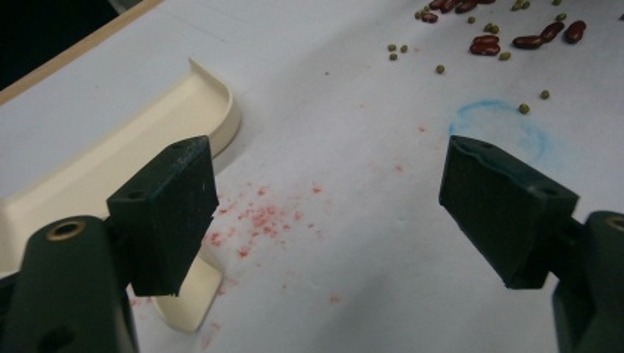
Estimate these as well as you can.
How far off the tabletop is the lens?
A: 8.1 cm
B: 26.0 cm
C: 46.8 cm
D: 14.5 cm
D
